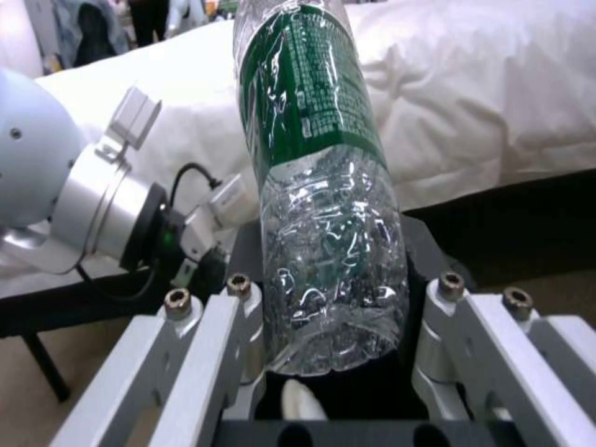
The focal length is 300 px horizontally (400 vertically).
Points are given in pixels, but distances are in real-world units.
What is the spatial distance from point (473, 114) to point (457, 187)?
0.095 meters

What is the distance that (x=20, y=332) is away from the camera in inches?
25.56

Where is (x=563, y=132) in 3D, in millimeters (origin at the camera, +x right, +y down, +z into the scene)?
(435, -112, 492)

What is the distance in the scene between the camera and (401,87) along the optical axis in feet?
1.540

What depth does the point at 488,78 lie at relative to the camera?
460 mm

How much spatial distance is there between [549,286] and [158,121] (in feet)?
3.376

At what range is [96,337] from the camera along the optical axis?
2.890ft

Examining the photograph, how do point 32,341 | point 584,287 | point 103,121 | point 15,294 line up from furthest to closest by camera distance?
point 584,287 → point 32,341 → point 15,294 → point 103,121

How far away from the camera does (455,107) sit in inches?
18.37

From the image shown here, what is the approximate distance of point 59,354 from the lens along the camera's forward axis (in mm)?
853

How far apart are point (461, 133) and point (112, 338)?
96.7 centimetres

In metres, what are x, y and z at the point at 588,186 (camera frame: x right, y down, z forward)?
(0.577, -0.055, 0.597)

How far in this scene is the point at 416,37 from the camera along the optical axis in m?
0.470

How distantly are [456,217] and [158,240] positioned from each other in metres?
0.554

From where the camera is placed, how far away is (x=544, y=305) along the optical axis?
31.31 inches

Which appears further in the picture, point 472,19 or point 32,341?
point 32,341

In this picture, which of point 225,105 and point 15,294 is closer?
point 225,105

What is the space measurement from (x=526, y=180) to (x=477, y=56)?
0.210 m

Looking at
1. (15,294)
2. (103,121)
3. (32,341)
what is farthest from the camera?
(32,341)

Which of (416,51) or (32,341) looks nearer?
(416,51)

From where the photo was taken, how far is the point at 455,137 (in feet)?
1.579

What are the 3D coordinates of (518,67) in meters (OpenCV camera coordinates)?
(0.339, -0.181, 0.463)

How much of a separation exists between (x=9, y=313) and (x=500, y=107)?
0.974 metres
